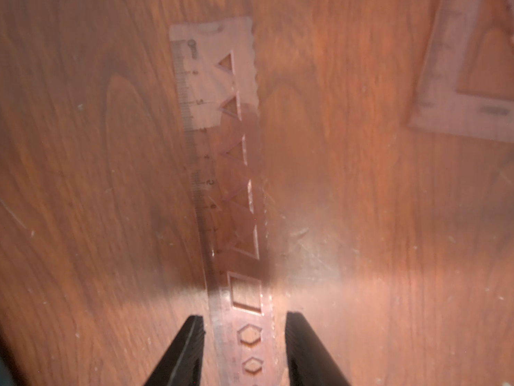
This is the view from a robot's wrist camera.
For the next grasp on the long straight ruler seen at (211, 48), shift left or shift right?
left

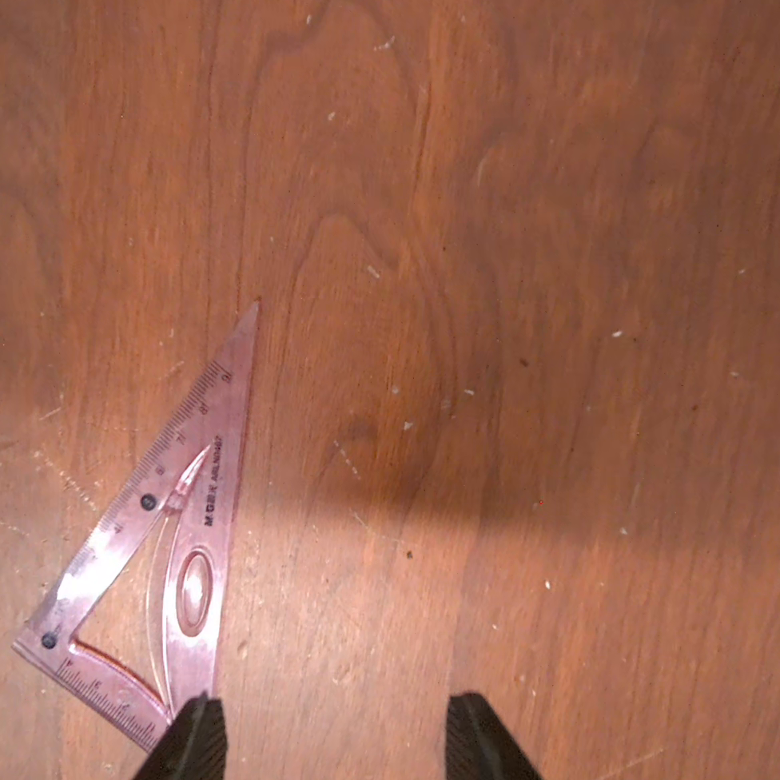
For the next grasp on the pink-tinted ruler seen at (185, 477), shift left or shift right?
left

